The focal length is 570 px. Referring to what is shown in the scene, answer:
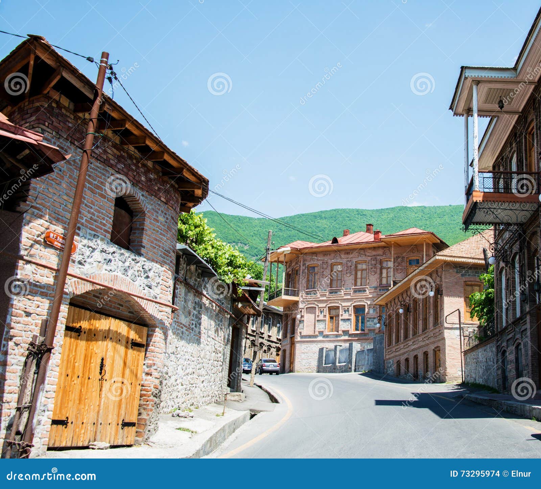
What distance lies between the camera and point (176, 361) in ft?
44.7

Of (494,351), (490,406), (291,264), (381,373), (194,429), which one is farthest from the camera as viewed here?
(291,264)

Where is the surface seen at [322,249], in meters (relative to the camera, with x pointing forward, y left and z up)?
(46.50, -4.29, -0.39)

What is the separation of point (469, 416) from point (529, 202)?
22.6 ft

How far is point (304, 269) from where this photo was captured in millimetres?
47781

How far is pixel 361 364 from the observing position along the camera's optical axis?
3997cm

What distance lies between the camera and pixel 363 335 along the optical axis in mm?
43906

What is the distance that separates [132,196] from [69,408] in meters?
3.75

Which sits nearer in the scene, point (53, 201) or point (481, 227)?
point (53, 201)

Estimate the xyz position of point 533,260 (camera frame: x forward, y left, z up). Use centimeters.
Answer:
(1842, -855, -51)

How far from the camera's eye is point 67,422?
27.4 feet

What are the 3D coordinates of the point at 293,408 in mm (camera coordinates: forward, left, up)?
(17141, -692, -4970)

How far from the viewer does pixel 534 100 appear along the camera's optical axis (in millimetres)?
17953

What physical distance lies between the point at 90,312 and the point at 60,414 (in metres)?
1.62

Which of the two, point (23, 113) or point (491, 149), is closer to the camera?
point (23, 113)

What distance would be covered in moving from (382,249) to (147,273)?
3606cm

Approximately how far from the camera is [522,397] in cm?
1681

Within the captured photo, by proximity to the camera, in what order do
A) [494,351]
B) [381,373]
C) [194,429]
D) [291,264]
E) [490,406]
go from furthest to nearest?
[291,264] → [381,373] → [494,351] → [490,406] → [194,429]

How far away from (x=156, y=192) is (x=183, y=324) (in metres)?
4.41

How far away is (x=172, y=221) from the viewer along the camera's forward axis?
37.3 ft

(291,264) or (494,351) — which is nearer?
(494,351)

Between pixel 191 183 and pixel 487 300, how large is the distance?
17.8 metres

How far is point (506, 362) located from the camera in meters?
20.0
